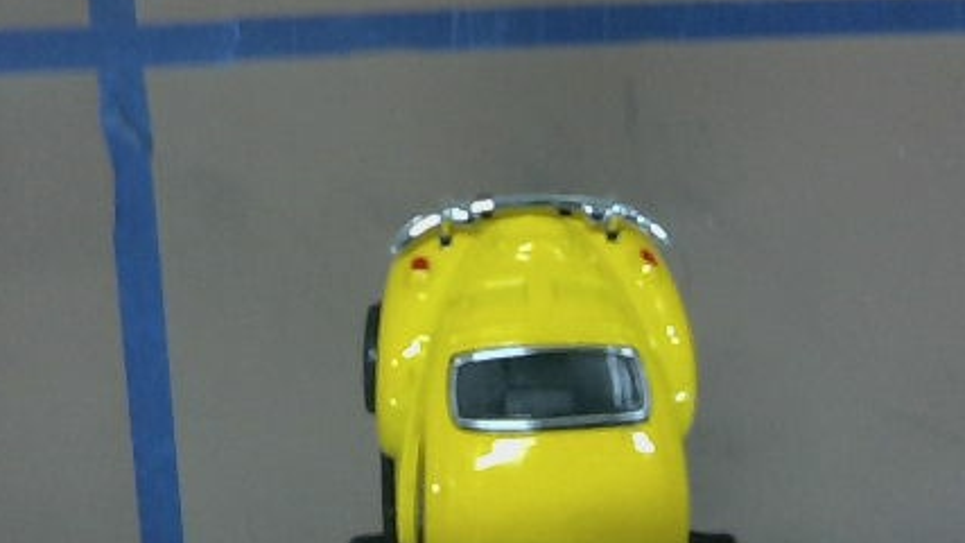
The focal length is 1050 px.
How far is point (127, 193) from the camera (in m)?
0.243
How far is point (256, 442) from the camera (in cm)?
25.8
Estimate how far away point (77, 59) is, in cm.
23.6
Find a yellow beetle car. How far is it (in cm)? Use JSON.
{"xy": [532, 381], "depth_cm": 14.6}
